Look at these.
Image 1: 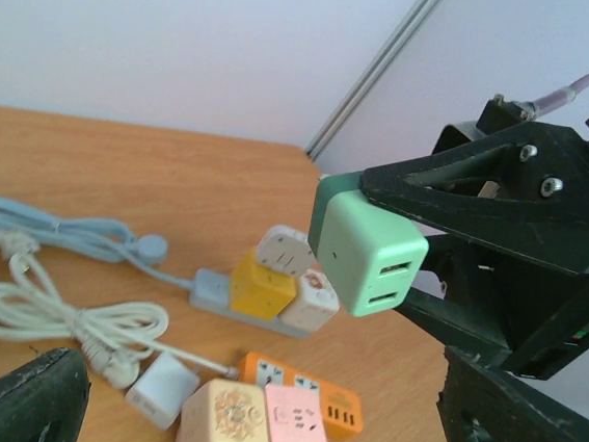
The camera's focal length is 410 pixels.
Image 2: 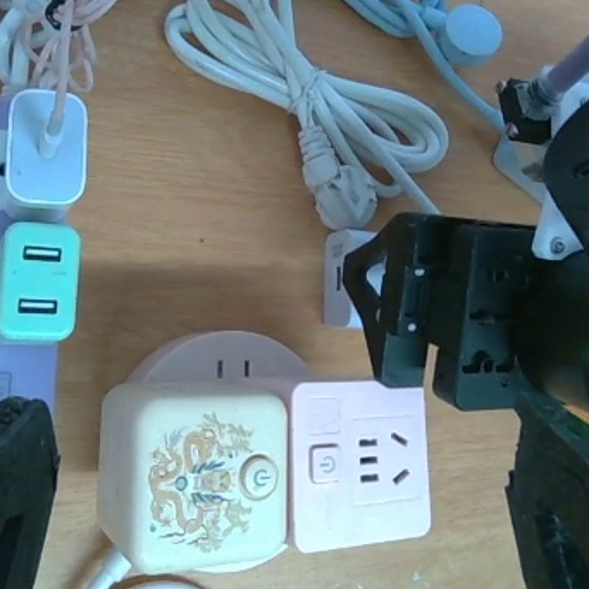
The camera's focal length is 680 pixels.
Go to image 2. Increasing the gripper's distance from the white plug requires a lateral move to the right.
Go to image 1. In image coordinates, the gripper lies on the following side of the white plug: right.
